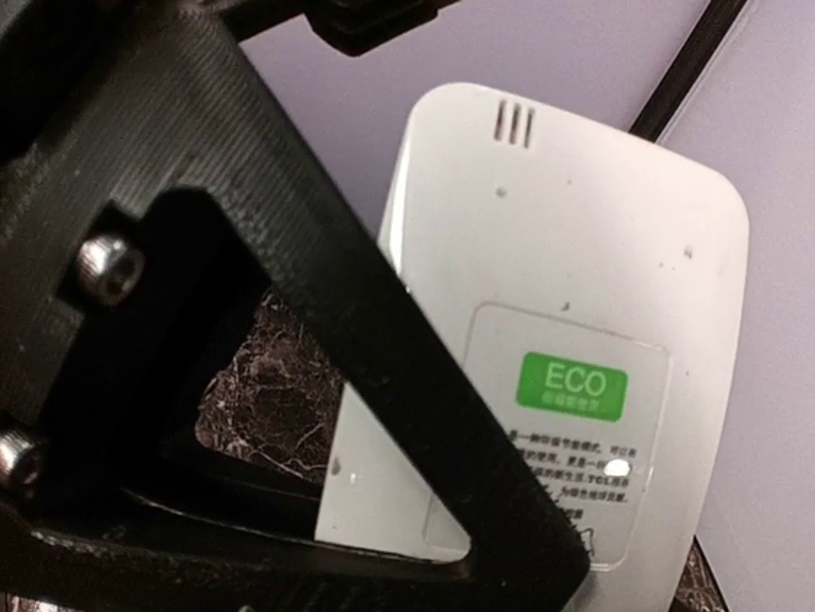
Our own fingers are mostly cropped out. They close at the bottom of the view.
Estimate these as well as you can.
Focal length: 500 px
**Question:** How far is it from the fingertips to the green sticker at <561, 385>?
**Answer:** 6 cm

